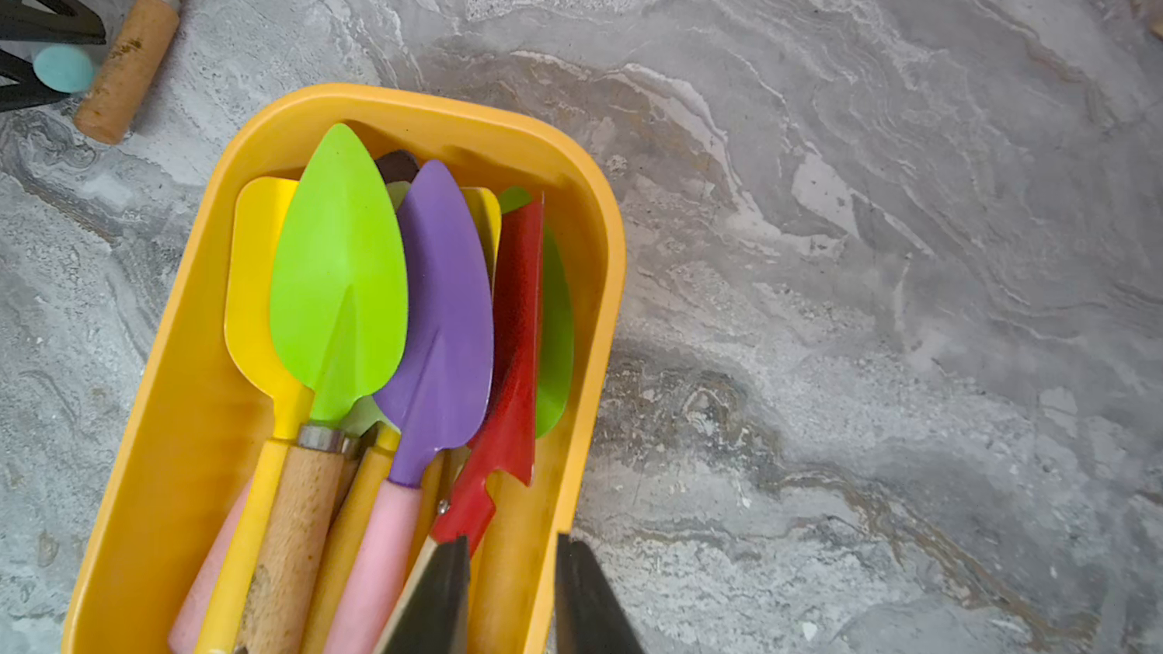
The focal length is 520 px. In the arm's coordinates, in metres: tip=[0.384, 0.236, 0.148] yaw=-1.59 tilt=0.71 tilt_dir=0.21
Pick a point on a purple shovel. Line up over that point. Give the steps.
Purple shovel: pixel (434, 396)
Going straight down, the gripper lands at: (562, 500)
Gap right in the image ≈ -0.050 m
Gap up in the image ≈ 0.029 m
Image right, in the arm's axes = (cos(yaw), sin(yaw)) = (cos(-1.59), sin(-1.59)) = (-0.019, -1.000)
Image up, in the arm's axes = (-sin(yaw), cos(yaw)) = (1.000, -0.019)
Move = gap right × image right + gap up × image up = -0.050 × (-0.019, -1.000) + 0.029 × (1.000, -0.019) = (0.030, 0.049) m
Target = tip + move = (0.384, 0.236) + (0.030, 0.049) = (0.414, 0.285) m
Length of the move = √(0.030² + 0.049²) = 0.057 m
Lined up to begin with (within 0.02 m)? 0.057 ≥ 0.02, so no
